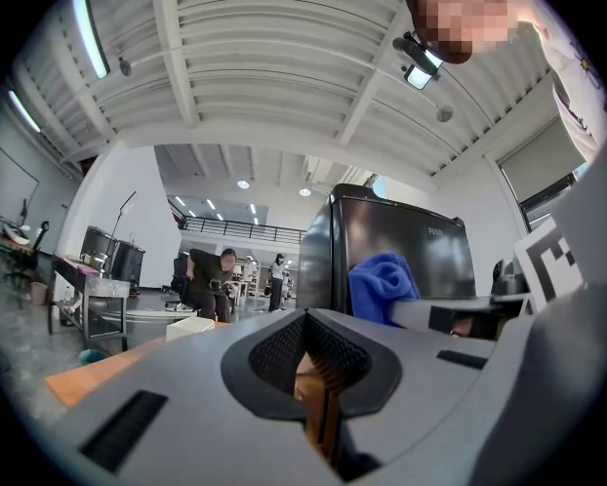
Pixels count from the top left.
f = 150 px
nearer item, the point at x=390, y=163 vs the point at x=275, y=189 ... point at x=390, y=163
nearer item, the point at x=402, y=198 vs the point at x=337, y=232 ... point at x=337, y=232
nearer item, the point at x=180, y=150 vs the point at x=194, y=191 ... point at x=180, y=150
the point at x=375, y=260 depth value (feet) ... 0.5
